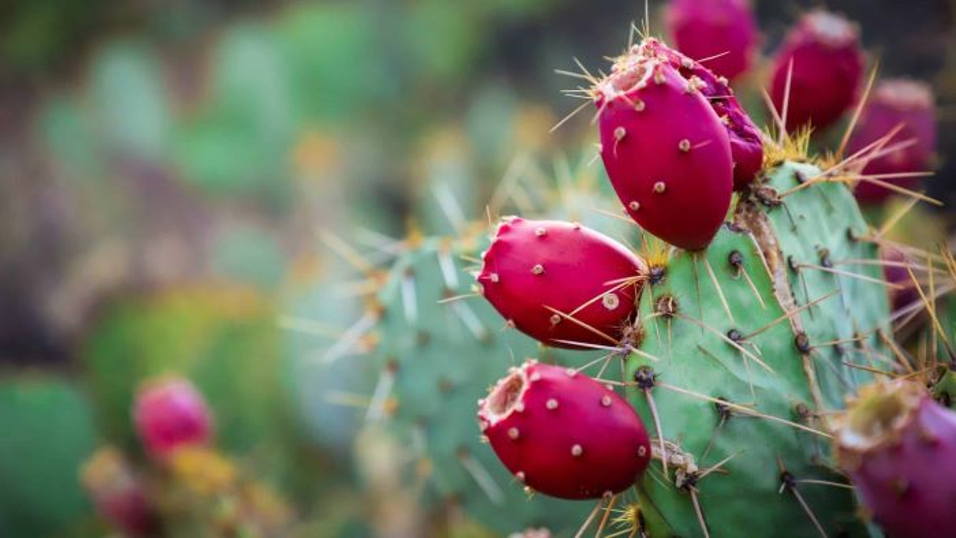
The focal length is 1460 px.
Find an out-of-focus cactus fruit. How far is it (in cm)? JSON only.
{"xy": [817, 71], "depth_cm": 63.4}
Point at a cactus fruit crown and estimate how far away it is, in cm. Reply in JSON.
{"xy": [878, 415], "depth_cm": 43.9}
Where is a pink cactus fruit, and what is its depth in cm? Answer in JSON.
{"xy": [665, 146], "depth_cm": 48.0}
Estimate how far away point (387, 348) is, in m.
0.748
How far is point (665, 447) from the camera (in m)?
0.508
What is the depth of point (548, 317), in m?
0.517
